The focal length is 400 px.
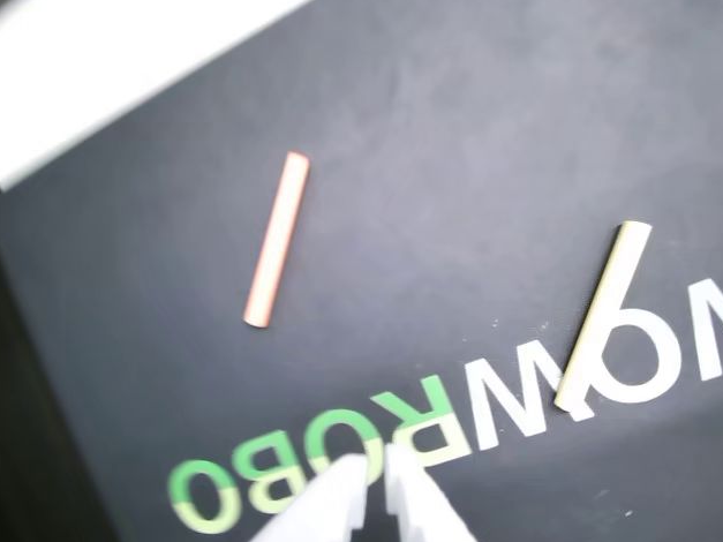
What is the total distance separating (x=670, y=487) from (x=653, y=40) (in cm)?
18.5

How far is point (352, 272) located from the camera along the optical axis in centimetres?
18.7

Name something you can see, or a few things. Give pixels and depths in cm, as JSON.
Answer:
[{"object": "orange stick", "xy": [276, 240], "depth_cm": 18.4}, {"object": "yellow stick", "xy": [601, 316], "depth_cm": 16.3}]

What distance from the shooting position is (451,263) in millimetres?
179

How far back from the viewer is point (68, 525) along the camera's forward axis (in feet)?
0.753

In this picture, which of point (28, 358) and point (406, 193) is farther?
point (28, 358)

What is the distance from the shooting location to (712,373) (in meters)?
0.164

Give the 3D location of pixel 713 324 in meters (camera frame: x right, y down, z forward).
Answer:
(0.143, 0.022, 0.163)

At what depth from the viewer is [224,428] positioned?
0.207m

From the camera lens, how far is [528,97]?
0.548ft

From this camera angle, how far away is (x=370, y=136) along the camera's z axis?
179 mm

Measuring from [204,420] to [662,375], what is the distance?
21.4cm

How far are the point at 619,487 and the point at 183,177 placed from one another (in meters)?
0.245

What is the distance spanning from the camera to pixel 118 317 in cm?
21.1

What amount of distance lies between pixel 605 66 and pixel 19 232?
296 millimetres

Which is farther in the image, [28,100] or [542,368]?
[28,100]

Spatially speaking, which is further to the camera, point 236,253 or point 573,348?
point 236,253

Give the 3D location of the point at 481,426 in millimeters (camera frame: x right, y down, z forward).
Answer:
(55, 71, 183)
